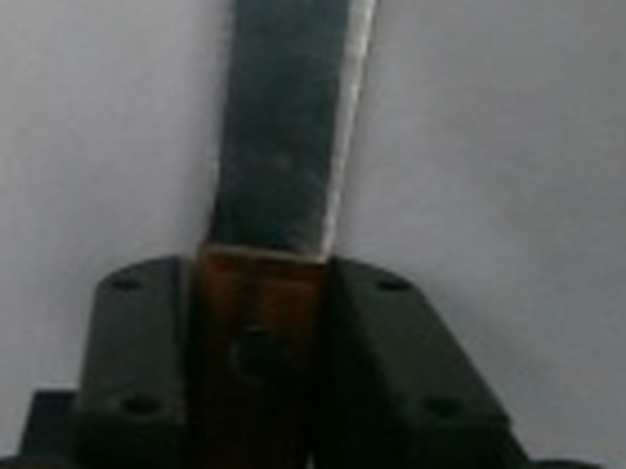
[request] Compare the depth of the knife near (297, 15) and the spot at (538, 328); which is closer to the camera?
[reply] Pretty sure it's the knife near (297, 15).
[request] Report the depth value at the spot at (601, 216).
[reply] 10.8 cm from the camera.
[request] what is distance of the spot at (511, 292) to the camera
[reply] 10.8 cm, roughly.
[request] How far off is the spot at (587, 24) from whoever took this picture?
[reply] I'd estimate 10.3 cm.
